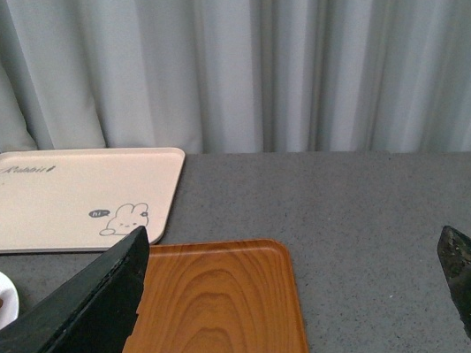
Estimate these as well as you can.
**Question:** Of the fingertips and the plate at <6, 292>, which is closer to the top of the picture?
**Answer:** The fingertips

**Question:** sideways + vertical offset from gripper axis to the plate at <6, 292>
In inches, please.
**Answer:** Left 11.6 in / down 10.4 in

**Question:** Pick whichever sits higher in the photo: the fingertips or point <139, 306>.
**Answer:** The fingertips

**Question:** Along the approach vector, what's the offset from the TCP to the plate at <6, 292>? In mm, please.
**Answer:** Around 189 mm

